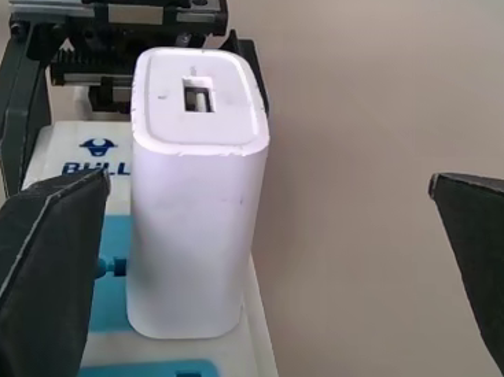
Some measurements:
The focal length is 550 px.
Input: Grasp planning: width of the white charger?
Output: 2.2 centimetres
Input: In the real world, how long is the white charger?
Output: 5.8 centimetres
